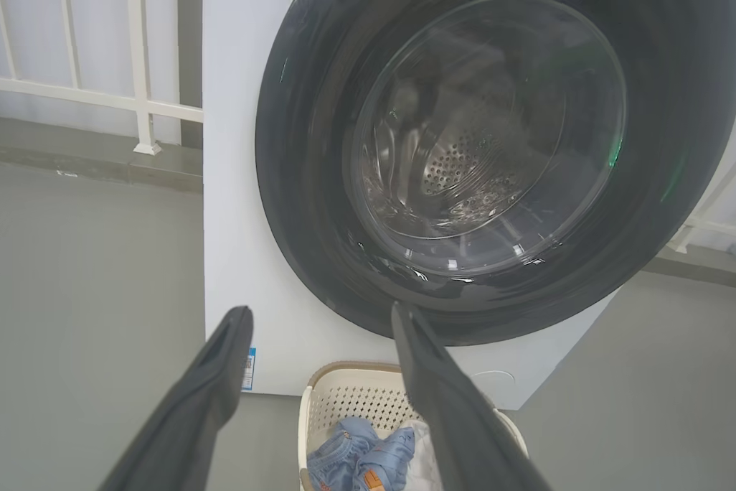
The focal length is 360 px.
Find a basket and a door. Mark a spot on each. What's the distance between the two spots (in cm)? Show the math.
Basket: at (332, 401), depth ≈ 56.3 cm
Door: at (303, 215), depth ≈ 38.8 cm
Offset across the image ≈ 27.8 cm
Depth offset = 56.3 - 38.8 = 17.5 cm
Distance = sqrt(offset across the image^2 + depth offset^2) = sqrt(27.8^2 + 17.5^2) = 32.8 cm
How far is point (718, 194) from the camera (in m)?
1.28
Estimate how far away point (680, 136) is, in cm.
34.7
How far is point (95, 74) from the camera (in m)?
1.01
